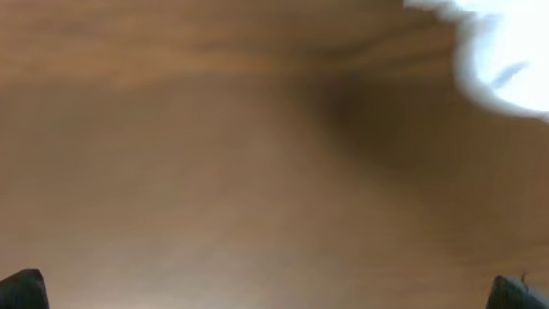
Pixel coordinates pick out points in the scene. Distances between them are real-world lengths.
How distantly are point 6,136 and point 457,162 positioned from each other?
322mm

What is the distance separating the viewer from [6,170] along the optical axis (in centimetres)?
31.2

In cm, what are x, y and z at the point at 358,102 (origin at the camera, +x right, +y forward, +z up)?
(6.1, 32.1, 3.8)

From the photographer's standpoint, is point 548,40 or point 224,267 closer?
point 224,267

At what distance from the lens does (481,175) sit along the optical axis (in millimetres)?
310

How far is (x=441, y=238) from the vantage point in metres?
0.301

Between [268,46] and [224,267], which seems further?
[268,46]

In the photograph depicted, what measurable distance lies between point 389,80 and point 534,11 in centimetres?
12.3

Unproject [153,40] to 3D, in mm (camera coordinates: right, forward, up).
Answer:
(-91, 332, 86)

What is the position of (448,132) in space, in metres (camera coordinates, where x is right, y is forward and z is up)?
(0.123, 0.316, 0.016)

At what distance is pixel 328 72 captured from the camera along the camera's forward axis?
12.82 inches

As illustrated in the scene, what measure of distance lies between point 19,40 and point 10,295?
0.310 metres

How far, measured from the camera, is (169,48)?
33.0 centimetres

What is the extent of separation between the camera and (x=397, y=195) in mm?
307

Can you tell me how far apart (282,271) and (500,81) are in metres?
0.207

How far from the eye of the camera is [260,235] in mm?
302

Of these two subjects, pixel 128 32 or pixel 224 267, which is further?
pixel 128 32

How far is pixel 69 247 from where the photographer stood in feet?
0.987

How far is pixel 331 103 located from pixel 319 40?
0.050 metres

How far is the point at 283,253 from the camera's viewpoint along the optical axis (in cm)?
29.9

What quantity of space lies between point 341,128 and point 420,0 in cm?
11.8
